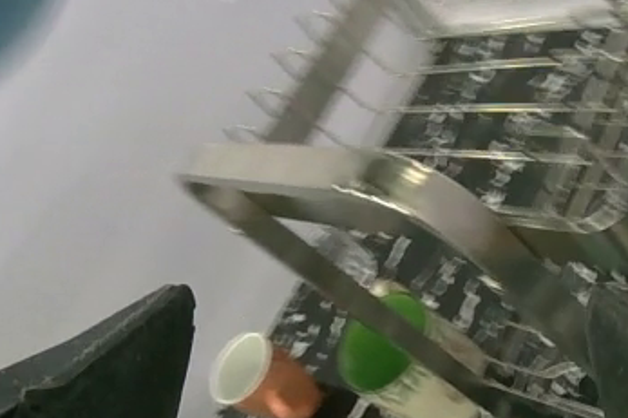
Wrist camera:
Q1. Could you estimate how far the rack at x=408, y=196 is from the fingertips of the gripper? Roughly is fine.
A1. 10 centimetres

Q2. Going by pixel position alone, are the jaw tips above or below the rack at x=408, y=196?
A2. below

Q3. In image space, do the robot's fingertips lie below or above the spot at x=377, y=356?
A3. above

